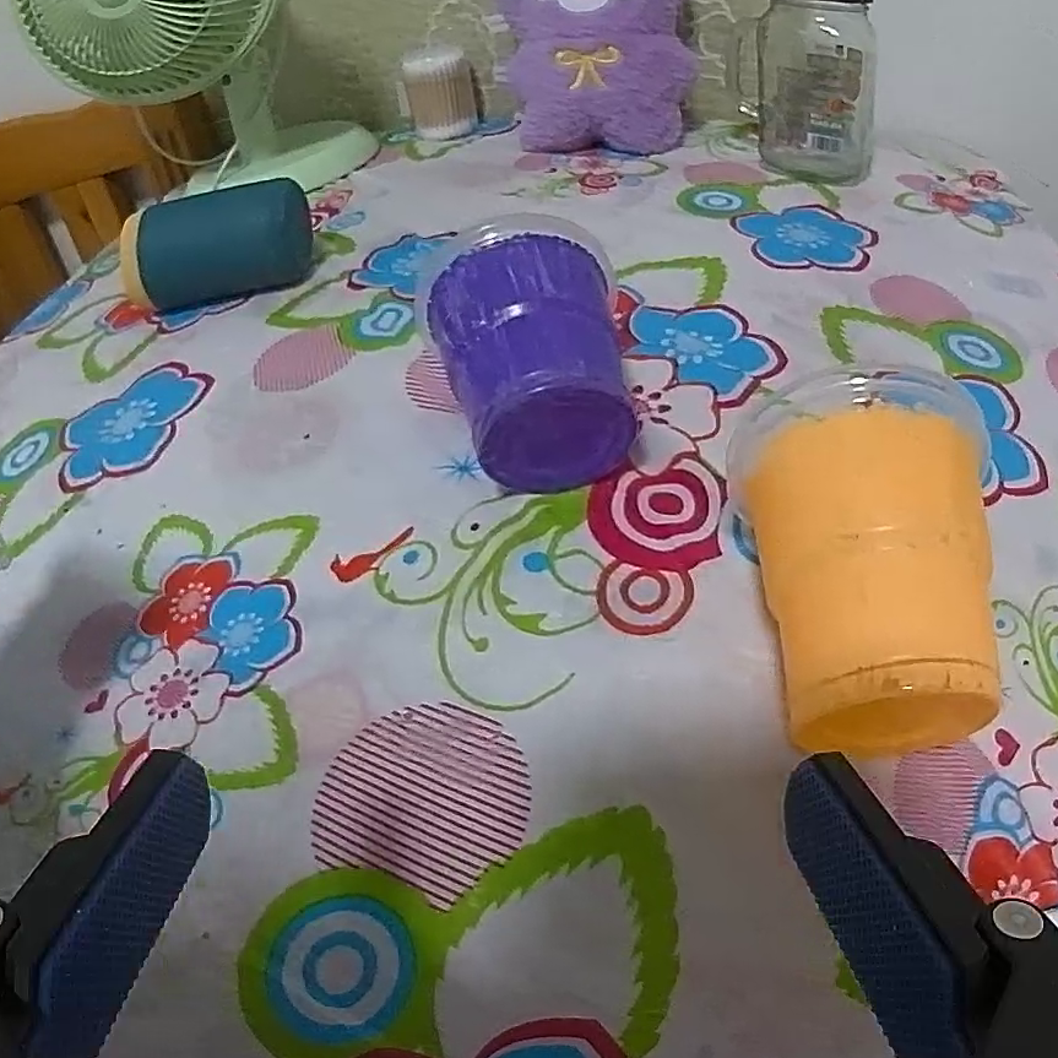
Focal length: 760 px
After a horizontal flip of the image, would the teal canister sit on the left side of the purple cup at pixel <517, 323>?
no
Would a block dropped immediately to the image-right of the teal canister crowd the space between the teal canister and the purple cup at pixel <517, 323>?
yes
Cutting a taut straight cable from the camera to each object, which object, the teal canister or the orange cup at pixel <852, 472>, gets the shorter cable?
the orange cup
